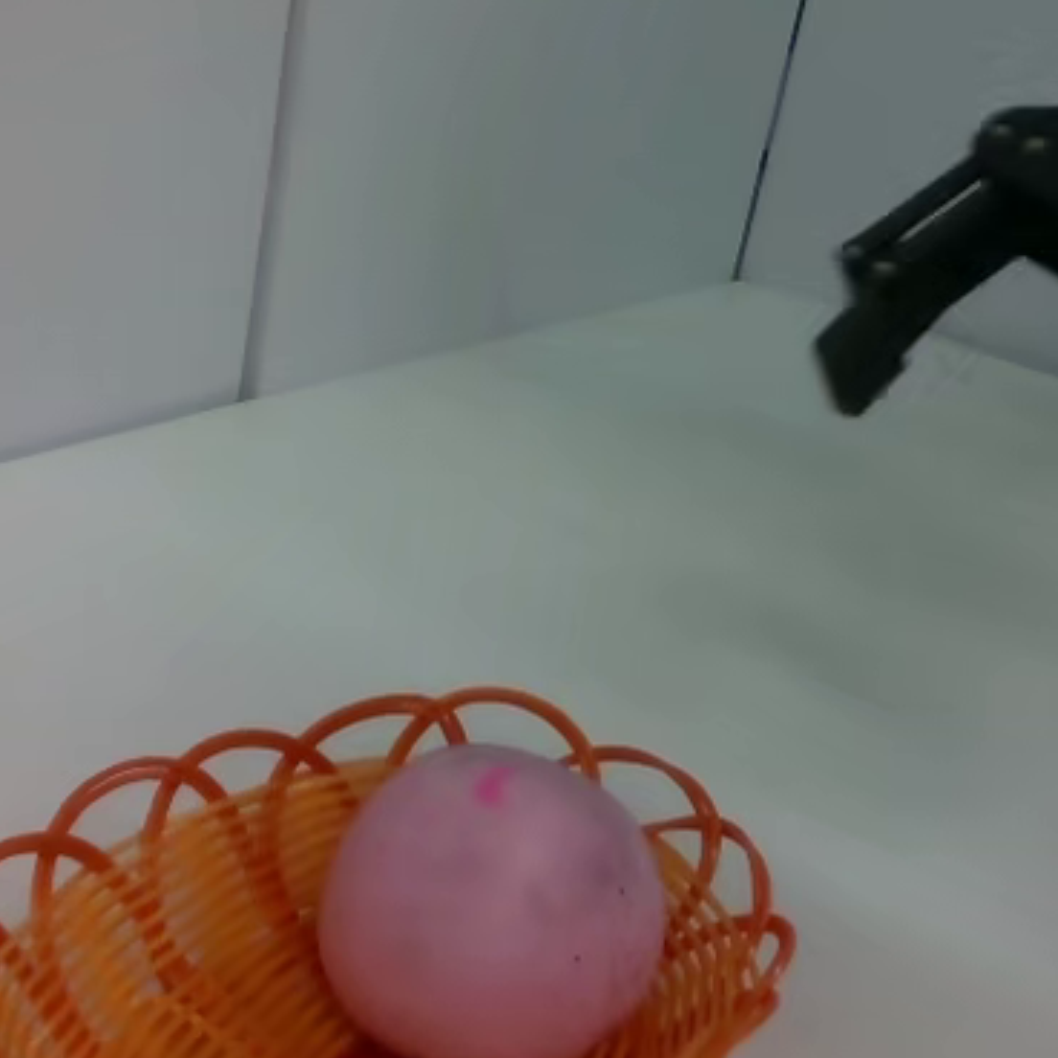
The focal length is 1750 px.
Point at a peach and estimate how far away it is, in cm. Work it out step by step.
Location: (490, 915)
Endpoints: (359, 810), (649, 987)
Apparent span = sqrt((649 - 359)**2 + (987 - 810)**2) = 340 px
True span ~ 6.2 cm
Depth = focal length * true span / apparent span = 1750 * 6.2 / 340 = 31.9 cm
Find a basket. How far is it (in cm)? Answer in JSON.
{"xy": [33, 932], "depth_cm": 30.1}
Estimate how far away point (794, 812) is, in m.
0.444
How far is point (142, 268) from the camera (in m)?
0.582
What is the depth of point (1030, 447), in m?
0.763
